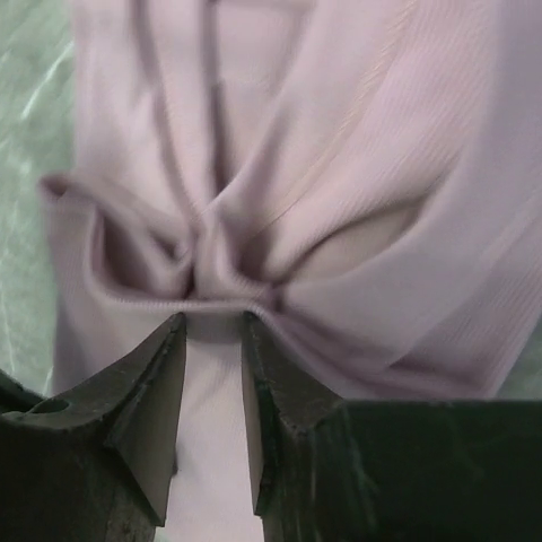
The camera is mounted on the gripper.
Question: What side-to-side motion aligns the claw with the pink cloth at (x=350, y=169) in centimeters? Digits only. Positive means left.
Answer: -3.8

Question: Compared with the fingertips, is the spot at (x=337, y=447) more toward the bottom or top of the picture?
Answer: bottom

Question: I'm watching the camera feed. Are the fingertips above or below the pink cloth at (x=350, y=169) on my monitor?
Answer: below

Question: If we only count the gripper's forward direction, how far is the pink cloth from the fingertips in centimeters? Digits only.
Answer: 1.7

